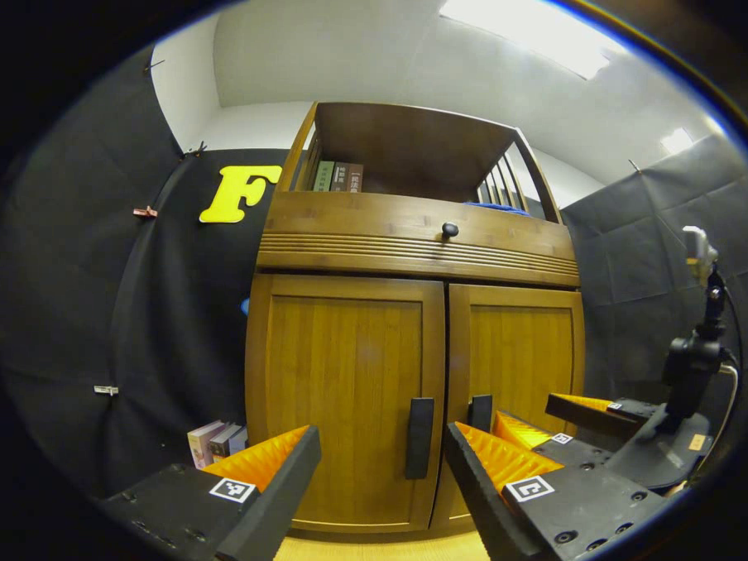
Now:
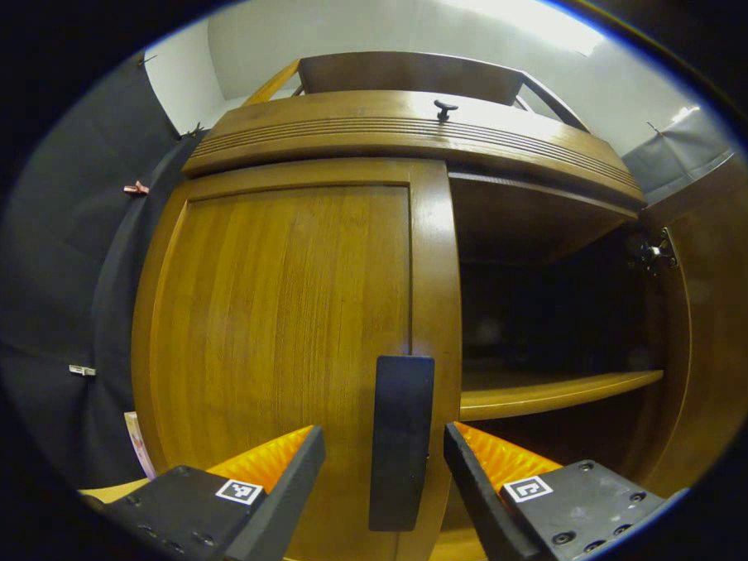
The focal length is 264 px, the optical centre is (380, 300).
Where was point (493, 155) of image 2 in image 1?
[479, 275]
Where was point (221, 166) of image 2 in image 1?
[293, 269]
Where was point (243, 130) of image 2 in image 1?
[302, 231]
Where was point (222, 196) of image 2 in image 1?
[302, 297]
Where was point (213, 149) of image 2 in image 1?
[280, 247]
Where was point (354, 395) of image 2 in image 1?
[394, 413]
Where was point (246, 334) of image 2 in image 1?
[336, 387]
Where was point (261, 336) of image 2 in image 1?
[345, 388]
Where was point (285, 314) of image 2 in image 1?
[359, 377]
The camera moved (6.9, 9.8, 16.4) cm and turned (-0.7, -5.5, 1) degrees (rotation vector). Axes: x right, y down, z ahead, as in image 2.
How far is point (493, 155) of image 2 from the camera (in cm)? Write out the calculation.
In image 1: (479, 275)
Lens distortion: too large to triangulate
Estimated depth ≈ 18.6 cm
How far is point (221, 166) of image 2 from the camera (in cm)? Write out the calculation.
In image 1: (293, 269)
Lens distortion: too large to triangulate
Estimated depth ≈ 19.4 cm
